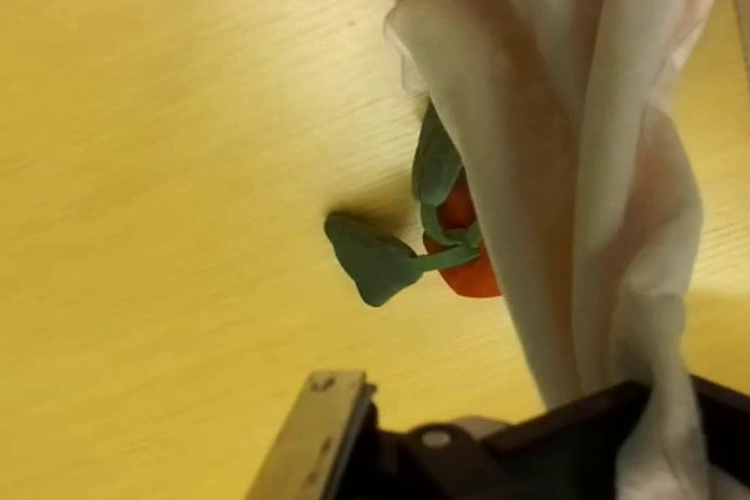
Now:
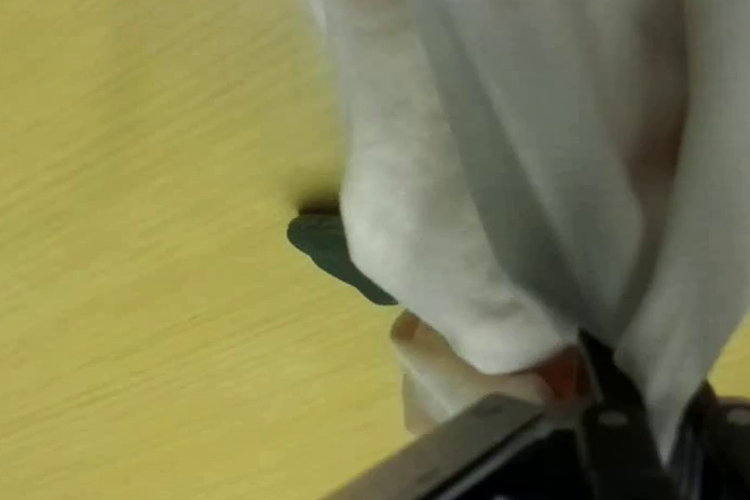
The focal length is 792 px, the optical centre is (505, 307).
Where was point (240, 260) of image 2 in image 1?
[267, 355]
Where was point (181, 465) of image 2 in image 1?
out of view
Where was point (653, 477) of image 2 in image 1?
on the gripper
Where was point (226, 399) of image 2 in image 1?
[236, 450]
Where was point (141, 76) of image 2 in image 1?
[230, 241]
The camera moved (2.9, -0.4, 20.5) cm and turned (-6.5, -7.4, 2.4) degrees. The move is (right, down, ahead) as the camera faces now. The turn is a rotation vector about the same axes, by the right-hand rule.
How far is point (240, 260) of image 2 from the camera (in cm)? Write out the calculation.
Same point in image 1: (267, 355)
Lens distortion: small
Corrected for the turn = (267, 355) rotated by (6.5, 7.4, -2.4) degrees = (375, 272)
Disparity in x = 375 − 240 = 135 px
Pixels from centre = 375 − 505 = -130 px
Depth = (focal length × move right − pixels from centre × move ahead) ÷ disparity = (792 × 2.9 − (-130) × 20.5) ÷ 135 = (2296.8 − (-2665)) ÷ 135 = 4961.8 ÷ 135 = 36.8 cm
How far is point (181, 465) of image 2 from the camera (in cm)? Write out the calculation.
Same point in image 1: out of view, so can't triangulate
Estimated depth ≈ 46.6 cm
